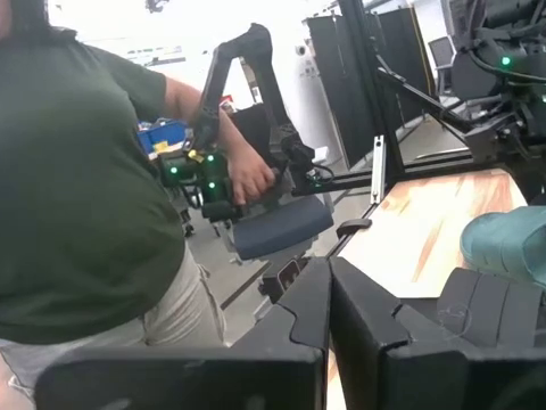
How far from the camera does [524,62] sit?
0.375 metres

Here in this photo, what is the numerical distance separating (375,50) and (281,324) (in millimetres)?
745

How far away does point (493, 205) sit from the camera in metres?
0.522

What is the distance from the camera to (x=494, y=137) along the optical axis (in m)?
0.415

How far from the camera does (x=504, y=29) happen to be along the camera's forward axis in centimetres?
40.1

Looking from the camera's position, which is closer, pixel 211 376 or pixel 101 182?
pixel 211 376

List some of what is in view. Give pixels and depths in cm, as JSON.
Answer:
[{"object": "dark green shirt", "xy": [52, 181], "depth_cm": 49.8}]

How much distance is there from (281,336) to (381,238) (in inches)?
20.82

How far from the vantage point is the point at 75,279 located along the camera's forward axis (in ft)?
1.721

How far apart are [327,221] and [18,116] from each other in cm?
149.2

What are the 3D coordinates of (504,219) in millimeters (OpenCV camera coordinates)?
(237, 15, 365)

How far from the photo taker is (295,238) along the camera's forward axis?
1.831 meters

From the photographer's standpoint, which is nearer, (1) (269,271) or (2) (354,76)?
(1) (269,271)

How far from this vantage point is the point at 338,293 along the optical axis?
0.280ft

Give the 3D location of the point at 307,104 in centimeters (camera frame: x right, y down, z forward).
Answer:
(39.6, -113.6, 417.0)

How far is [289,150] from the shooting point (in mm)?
905

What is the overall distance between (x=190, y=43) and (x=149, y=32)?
1.426ft

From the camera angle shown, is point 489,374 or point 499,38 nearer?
point 489,374
